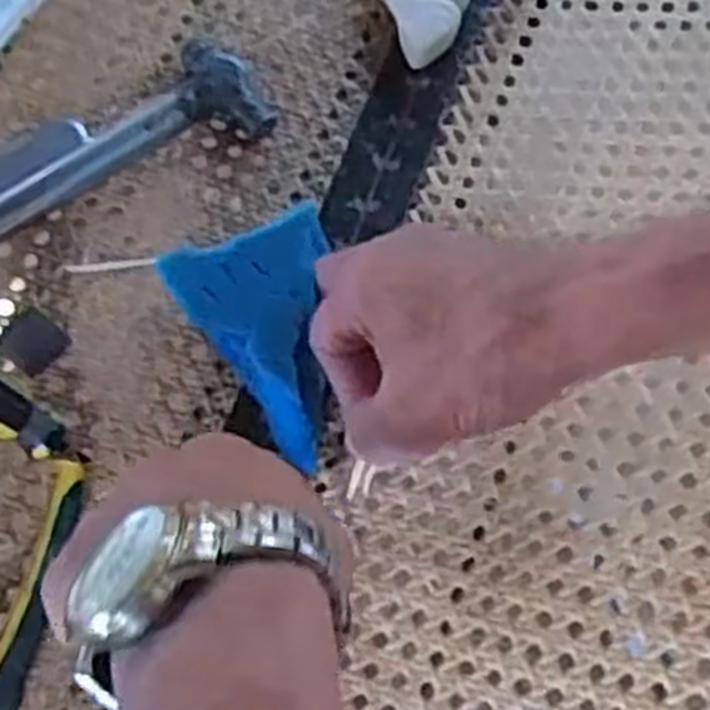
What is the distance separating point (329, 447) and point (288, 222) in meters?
0.100

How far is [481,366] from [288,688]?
0.138 meters

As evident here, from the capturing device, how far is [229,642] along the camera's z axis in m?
0.241

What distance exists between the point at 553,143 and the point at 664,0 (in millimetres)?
94

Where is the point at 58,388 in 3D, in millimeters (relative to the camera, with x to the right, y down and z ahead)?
(-133, 15, 457)

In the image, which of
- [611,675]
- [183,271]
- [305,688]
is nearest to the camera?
[305,688]

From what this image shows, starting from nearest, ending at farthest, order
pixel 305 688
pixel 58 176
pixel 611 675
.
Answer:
pixel 305 688 < pixel 611 675 < pixel 58 176

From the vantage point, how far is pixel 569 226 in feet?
1.510

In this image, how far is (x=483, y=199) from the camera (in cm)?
48.4

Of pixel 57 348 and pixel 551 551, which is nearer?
pixel 551 551

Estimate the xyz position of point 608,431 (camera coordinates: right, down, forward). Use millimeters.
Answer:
(101, 31, 408)

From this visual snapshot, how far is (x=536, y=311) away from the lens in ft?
1.073

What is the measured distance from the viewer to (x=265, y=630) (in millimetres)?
245

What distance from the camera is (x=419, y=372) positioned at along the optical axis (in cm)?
34.6

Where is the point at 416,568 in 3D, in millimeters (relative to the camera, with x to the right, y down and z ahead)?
(25, 86, 410)

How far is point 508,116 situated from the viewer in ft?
1.649

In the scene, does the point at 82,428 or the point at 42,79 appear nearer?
the point at 82,428

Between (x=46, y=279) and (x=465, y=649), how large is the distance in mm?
253

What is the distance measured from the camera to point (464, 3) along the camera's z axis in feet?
1.692

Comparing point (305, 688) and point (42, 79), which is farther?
point (42, 79)

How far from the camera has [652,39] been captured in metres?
0.492

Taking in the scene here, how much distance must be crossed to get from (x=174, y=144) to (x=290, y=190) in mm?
61

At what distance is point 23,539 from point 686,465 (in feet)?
0.902
